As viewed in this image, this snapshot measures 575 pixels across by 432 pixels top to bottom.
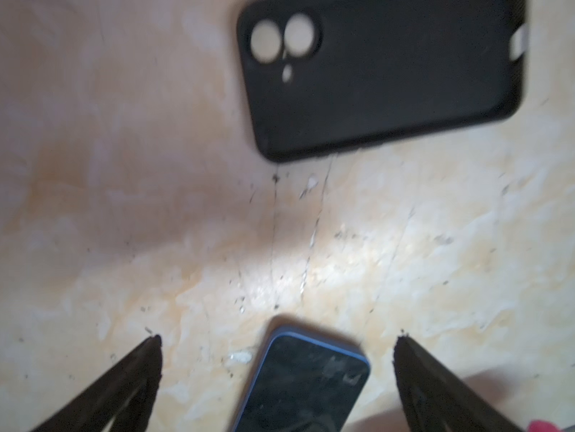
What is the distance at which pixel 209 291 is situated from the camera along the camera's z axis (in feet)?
0.50

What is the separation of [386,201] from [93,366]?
0.21 meters

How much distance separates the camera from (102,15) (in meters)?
0.12

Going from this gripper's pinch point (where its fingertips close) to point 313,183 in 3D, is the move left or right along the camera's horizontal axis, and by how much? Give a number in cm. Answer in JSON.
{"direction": "right", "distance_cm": 2.0}

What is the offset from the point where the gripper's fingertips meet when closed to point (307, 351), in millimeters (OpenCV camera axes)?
(17, 31, 61)

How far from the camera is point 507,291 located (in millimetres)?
174

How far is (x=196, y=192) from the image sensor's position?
0.457ft

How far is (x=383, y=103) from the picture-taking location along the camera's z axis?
0.14 meters

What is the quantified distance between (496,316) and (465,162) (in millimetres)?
108

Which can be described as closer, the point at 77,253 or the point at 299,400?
the point at 77,253

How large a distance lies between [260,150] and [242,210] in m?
0.03

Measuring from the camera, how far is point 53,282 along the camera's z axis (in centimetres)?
14.2

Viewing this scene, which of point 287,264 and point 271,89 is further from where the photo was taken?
point 287,264

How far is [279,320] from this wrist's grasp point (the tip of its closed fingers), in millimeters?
69

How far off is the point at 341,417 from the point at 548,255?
174mm

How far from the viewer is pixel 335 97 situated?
5.32 inches

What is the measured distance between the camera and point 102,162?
0.13m

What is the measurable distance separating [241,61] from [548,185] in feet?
0.66

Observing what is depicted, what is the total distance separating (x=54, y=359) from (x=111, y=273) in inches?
2.78

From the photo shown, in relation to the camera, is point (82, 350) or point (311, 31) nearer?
point (311, 31)

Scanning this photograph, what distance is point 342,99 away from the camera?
13.6 centimetres

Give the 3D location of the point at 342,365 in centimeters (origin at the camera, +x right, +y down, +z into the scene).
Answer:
(3.5, 9.1, 16.0)

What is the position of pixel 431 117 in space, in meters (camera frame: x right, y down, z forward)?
(0.082, -0.053, 0.143)

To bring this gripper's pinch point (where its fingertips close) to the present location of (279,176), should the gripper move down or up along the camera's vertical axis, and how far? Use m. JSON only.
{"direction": "up", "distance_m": 0.071}

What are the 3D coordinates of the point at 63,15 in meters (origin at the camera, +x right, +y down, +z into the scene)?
(-0.113, -0.094, 0.115)
